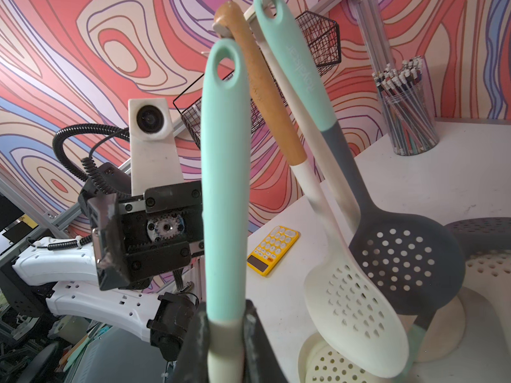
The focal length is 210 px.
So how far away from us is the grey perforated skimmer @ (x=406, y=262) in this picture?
Around 9.3 in
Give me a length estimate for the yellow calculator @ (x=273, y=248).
Around 5.4 in
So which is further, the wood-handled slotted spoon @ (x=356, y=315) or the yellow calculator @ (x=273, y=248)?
The yellow calculator
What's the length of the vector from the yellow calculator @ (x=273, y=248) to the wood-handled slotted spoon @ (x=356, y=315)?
Around 12.1 in
